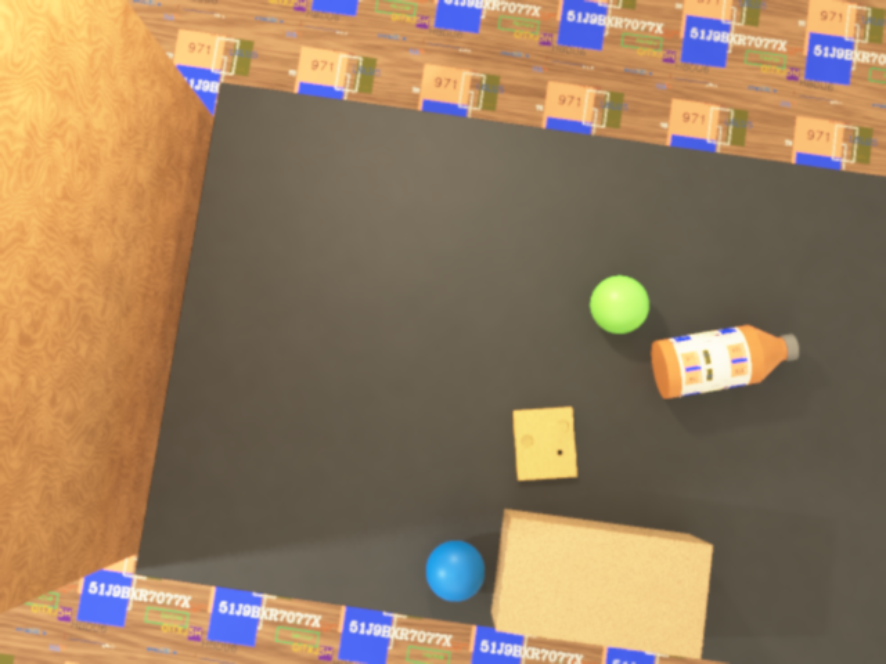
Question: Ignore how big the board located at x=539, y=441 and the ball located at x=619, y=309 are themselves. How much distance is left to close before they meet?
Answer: About 0.099 m.

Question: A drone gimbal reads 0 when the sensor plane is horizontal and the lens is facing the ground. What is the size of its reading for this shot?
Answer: About 6 deg.

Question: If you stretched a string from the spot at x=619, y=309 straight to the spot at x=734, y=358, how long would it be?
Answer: About 0.139 m.

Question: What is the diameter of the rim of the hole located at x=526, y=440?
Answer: About 0.015 m.

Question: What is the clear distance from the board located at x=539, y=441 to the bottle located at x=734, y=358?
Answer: About 0.105 m.

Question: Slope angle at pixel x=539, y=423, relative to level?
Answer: About 0 deg.

